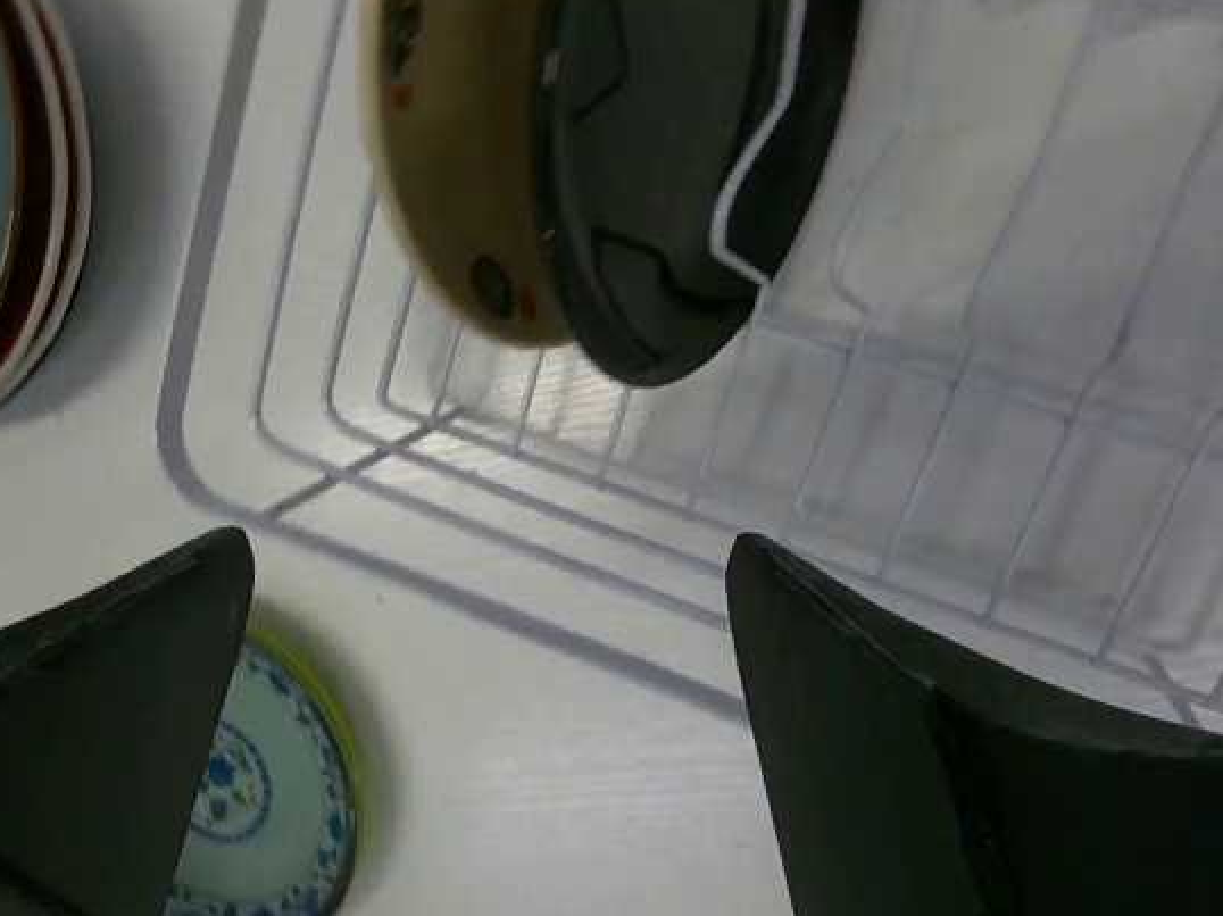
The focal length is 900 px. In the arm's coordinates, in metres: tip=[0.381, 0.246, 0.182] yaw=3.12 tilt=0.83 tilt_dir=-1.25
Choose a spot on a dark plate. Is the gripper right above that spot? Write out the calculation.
Dark plate: at (660, 112)
Going straight down, the gripper lands at: (669, 455)
Error right in the image ≈ 0.014 m
Error up in the image ≈ 0.088 m
Image right, in the arm's axes = (cos(yaw), sin(yaw)) = (cos(3.12), sin(3.12)) = (-1.000, 0.022)
Image up, in the arm's axes = (-sin(yaw), cos(yaw)) = (-0.022, -1.000)
Move = error right × image right + error up × image up = 0.014 × (-1.000, 0.022) + 0.088 × (-0.022, -1.000) = (-0.016, -0.088) m
Goal = tip + move = (0.381, 0.246) + (-0.016, -0.088) = (0.365, 0.158) m
Length of the move = √((-0.016)² + (-0.088)²) = 0.089 m
Lined up (within 0.02 m)? 0.089 ≥ 0.02, so no
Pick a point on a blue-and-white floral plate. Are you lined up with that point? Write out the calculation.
Blue-and-white floral plate: at (264, 869)
Going straight down, the gripper lands at: (669, 455)
Error right in the image ≈ -0.157 m
Error up in the image ≈ -0.174 m
Image right, in the arm's axes = (cos(yaw), sin(yaw)) = (cos(3.12), sin(3.12)) = (-1.000, 0.022)
Image up, in the arm's axes = (-sin(yaw), cos(yaw)) = (-0.022, -1.000)
Move = error right × image right + error up × image up = -0.157 × (-1.000, 0.022) + (-0.174) × (-0.022, -1.000) = (0.161, 0.171) m
Goal = tip + move = (0.381, 0.246) + (0.161, 0.171) = (0.542, 0.417) m
Length of the move = √(0.161² + 0.171²) = 0.235 m
Lined up (within 0.02 m)? 0.235 ≥ 0.02, so no
